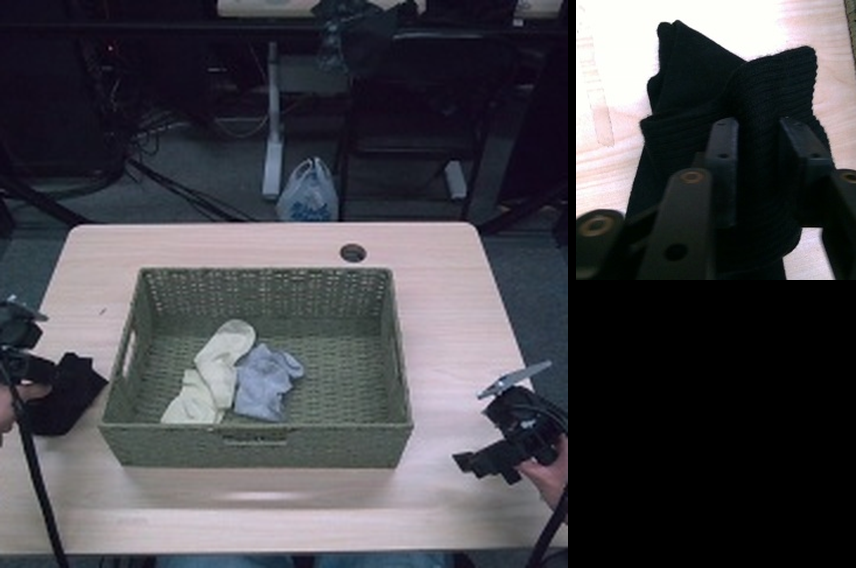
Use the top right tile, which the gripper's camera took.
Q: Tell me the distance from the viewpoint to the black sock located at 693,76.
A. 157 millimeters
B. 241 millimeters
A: A. 157 millimeters
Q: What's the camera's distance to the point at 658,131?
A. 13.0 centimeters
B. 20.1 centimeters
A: A. 13.0 centimeters
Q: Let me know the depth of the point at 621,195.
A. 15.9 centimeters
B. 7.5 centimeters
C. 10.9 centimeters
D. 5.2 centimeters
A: A. 15.9 centimeters
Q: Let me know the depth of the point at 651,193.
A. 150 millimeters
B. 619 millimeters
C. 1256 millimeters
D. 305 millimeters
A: A. 150 millimeters
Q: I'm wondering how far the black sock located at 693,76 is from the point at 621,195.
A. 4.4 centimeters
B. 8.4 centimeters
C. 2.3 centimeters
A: B. 8.4 centimeters
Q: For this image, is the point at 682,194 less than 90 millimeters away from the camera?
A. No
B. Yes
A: B. Yes
